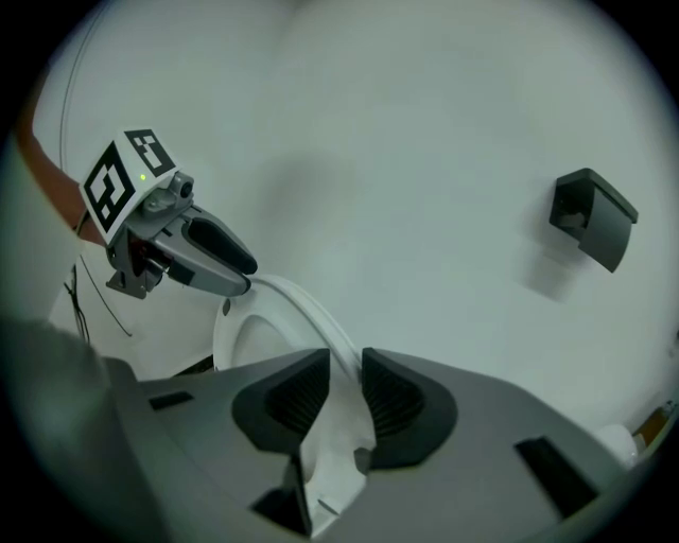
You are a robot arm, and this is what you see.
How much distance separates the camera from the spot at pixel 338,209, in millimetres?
around 358 millimetres
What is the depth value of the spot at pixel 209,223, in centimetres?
around 15.4 centimetres
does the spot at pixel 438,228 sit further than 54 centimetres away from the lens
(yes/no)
no
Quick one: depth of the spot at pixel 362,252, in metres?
around 0.347 metres
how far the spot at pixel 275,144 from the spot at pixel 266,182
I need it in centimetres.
around 13.3 centimetres
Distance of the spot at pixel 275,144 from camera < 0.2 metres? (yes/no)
no
